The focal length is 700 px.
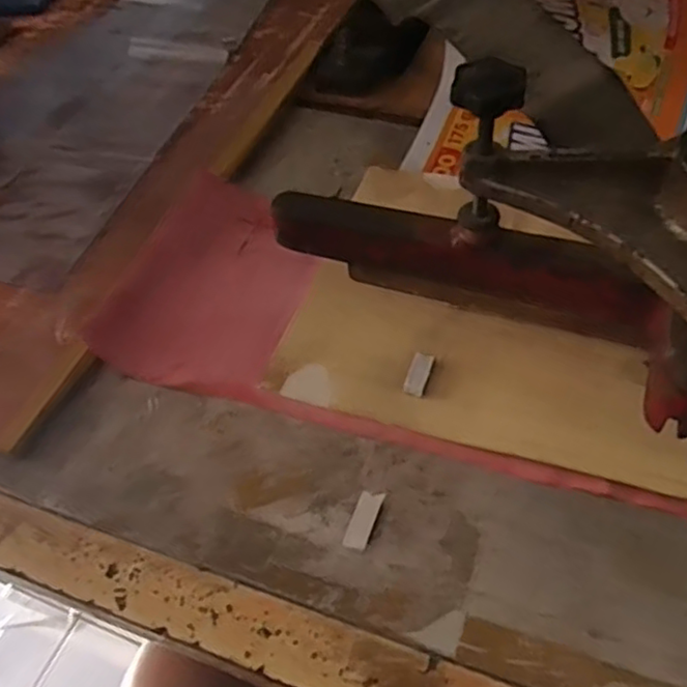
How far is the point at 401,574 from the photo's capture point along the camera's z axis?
1.199 ft

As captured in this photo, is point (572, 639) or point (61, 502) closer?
point (572, 639)

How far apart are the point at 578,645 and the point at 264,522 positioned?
6.68 inches

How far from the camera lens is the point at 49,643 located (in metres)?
1.260

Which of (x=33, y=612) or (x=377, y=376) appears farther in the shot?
(x=33, y=612)

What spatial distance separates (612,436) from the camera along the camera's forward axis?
397 millimetres

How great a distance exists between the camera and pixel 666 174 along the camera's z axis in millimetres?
317

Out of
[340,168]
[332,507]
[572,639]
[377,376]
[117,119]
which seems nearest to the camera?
[572,639]

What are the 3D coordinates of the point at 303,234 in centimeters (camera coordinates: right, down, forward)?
(-2.6, -6.9, 44.0)

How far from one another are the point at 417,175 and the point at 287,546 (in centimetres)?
31.7

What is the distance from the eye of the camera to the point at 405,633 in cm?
35.1

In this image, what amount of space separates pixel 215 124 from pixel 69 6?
36.7 centimetres

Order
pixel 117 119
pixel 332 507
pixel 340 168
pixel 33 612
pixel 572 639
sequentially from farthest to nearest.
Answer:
1. pixel 33 612
2. pixel 117 119
3. pixel 340 168
4. pixel 332 507
5. pixel 572 639

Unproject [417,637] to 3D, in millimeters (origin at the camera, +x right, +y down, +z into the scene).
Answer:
(36, 143, 349)

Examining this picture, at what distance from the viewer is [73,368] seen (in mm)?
456

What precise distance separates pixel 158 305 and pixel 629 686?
35.8 centimetres

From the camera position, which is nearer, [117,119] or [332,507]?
[332,507]

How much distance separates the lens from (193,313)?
488mm

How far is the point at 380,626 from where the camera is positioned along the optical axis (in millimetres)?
354

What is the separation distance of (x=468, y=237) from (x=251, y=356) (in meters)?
0.167

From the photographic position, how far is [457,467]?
0.401 metres

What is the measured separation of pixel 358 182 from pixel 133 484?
29.0 cm

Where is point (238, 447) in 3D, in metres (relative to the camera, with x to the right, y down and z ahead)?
(-0.061, 0.060, 0.416)
